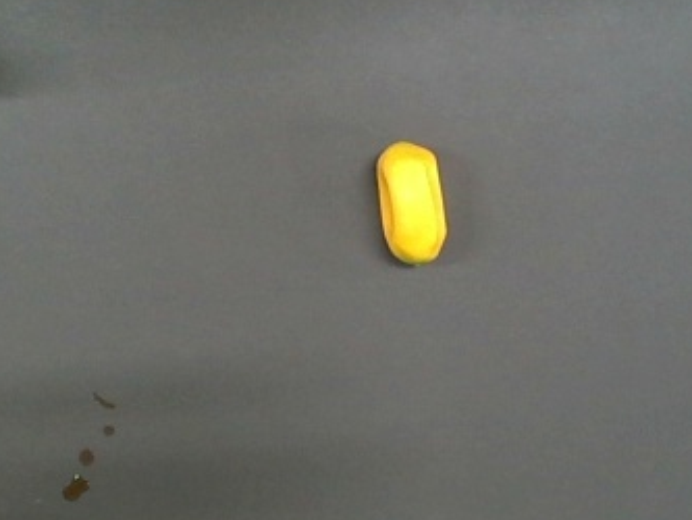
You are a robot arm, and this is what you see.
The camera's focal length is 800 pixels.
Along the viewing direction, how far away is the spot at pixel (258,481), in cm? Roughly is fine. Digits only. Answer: 60
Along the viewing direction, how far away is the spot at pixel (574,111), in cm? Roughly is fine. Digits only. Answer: 56
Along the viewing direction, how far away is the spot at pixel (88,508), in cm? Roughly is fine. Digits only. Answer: 61
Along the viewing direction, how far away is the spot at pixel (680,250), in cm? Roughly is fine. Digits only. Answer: 58
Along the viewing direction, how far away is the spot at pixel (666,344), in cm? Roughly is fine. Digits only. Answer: 59
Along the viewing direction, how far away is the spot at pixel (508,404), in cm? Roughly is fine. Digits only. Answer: 59
